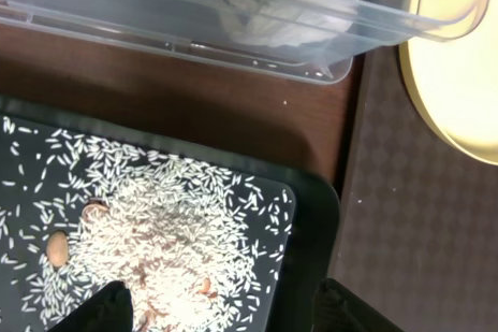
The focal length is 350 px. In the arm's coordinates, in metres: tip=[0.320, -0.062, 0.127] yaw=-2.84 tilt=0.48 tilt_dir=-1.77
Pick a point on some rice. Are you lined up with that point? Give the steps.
Rice: pixel (164, 236)
Going straight down, the gripper lands at: (167, 220)
Offset right in the image ≈ -0.002 m
Offset up in the image ≈ -0.010 m
Image right, in the arm's axes = (cos(yaw), sin(yaw)) = (cos(-2.84), sin(-2.84)) = (-0.955, -0.297)
Image up, in the arm's axes = (-sin(yaw), cos(yaw)) = (0.297, -0.955)
Move = offset right · image right + offset up · image up = -0.002 · (-0.955, -0.297) + (-0.010) · (0.297, -0.955) = (-0.001, 0.010) m
Goal = tip + move = (0.320, -0.062) + (-0.001, 0.010) = (0.319, -0.052) m
Length of the move = √((-0.001)² + 0.010²) = 0.010 m
Lined up (within 0.02 m)? 0.010 < 0.02, so yes
